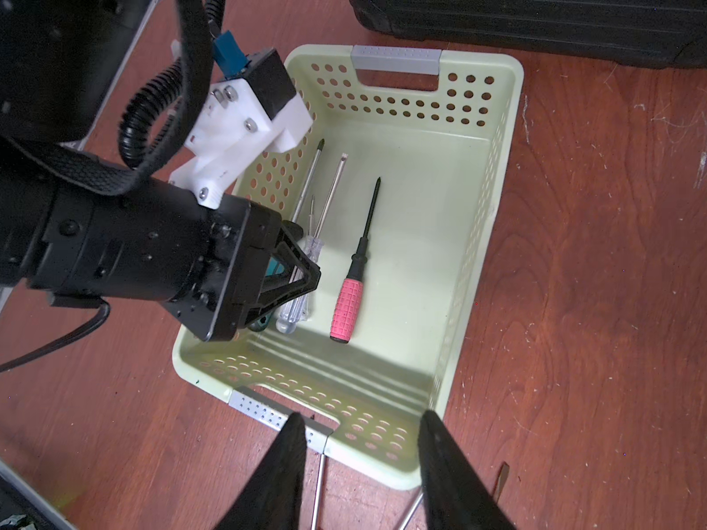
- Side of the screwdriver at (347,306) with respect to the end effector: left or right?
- Left
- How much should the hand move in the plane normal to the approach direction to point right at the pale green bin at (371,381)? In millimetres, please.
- 1 mm right, then 126 mm down
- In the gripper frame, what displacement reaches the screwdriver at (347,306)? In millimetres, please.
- 21 mm left, then 69 mm down, then 166 mm forward
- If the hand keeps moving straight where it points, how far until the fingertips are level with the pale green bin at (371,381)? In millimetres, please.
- About 136 mm
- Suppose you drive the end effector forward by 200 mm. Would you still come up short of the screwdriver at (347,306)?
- No
